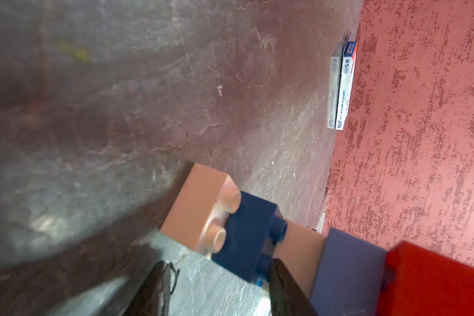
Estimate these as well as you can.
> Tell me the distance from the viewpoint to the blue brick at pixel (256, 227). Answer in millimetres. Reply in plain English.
Its depth is about 98 millimeters.
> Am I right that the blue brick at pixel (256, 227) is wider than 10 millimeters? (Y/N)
Y
